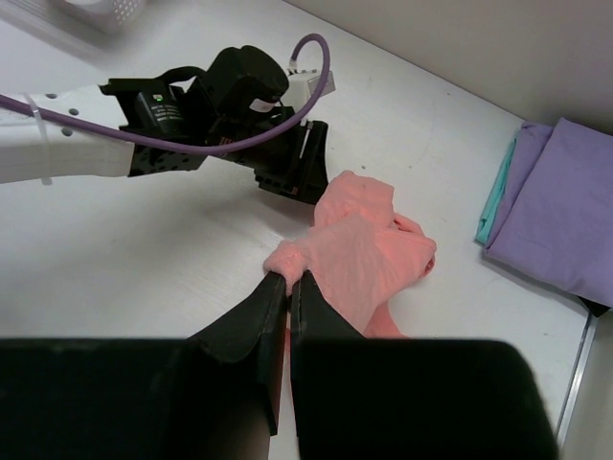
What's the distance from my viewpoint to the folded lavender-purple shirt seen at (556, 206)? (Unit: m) The depth is 0.516 metres.
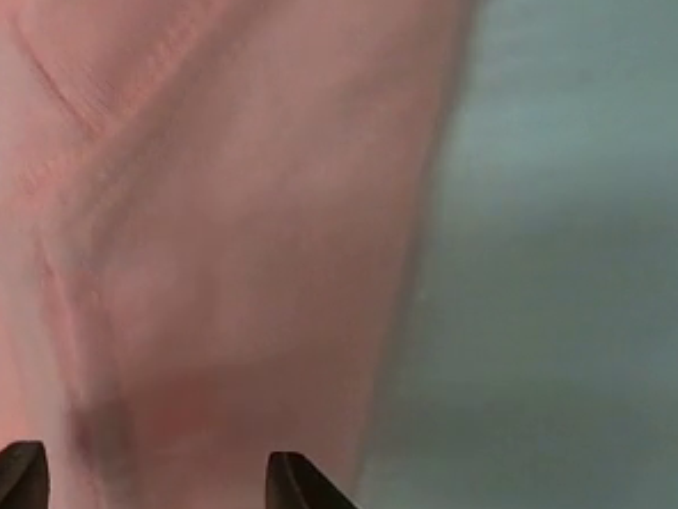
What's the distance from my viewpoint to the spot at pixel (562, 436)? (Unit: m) The depth is 0.164 metres.
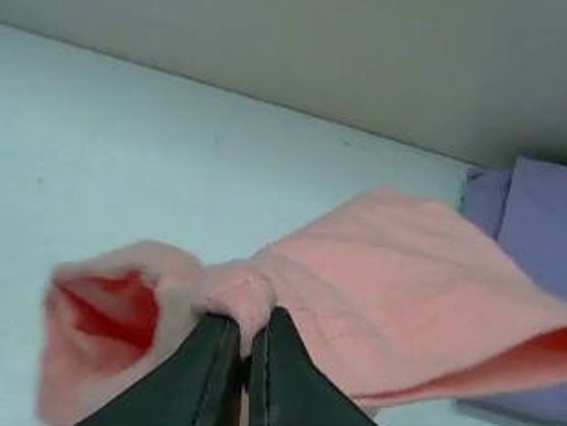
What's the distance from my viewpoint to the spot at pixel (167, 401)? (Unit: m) The depth is 0.092 metres.
